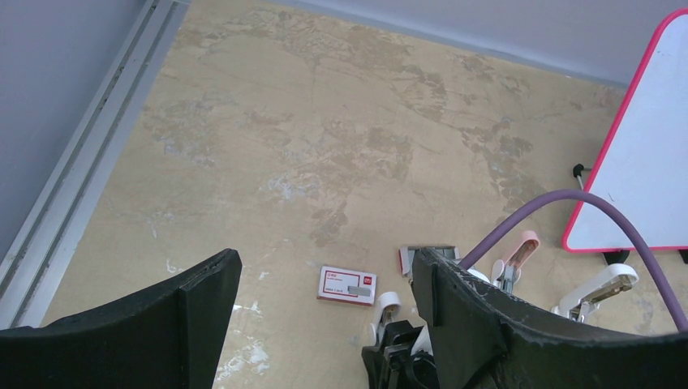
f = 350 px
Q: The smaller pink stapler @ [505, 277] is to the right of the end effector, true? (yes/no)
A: Yes.
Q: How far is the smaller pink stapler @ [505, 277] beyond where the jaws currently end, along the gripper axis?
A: 14.9 centimeters.
